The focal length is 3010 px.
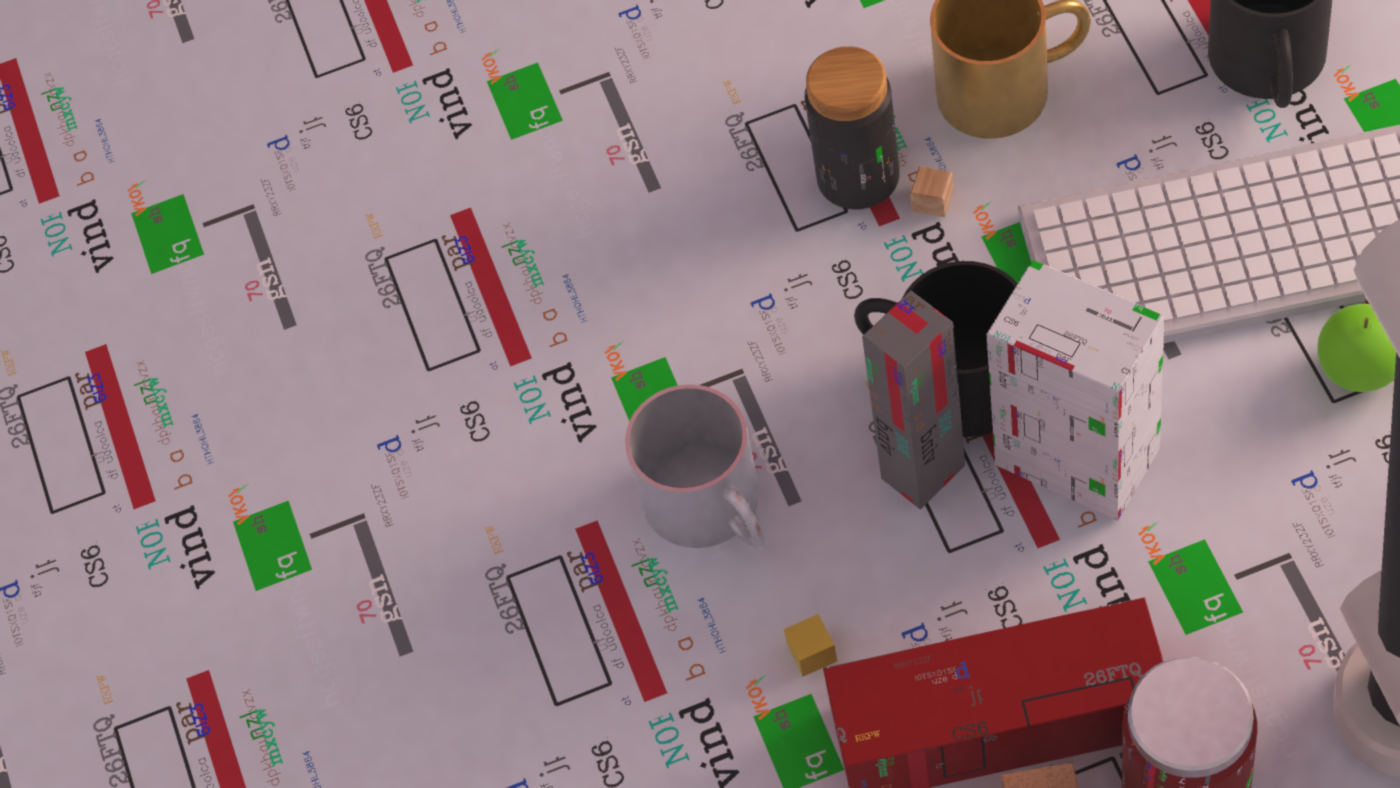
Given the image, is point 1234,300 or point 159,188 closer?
point 1234,300

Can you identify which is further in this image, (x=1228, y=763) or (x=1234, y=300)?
(x=1234, y=300)

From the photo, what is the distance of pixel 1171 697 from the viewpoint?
71.84 inches

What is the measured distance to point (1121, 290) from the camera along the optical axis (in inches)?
82.90

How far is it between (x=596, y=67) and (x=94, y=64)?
1.296 feet

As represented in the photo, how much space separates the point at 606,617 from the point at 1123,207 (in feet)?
1.547

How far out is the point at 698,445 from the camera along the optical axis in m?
2.098

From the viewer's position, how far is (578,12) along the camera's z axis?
7.560ft

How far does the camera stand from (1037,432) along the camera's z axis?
6.534ft

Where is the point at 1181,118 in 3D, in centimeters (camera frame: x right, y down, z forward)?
(35.0, -20.0, 219.2)

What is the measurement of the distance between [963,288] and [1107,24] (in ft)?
0.946

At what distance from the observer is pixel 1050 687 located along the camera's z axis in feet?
6.271

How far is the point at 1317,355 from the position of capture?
208.1cm

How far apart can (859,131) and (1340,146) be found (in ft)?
1.143

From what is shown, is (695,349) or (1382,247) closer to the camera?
(1382,247)

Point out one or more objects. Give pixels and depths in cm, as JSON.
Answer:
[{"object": "box", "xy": [991, 698], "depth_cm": 191.2}]

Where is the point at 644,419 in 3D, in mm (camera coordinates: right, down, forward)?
(-38, 17, 2039)

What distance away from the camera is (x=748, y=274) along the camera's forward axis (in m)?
2.168
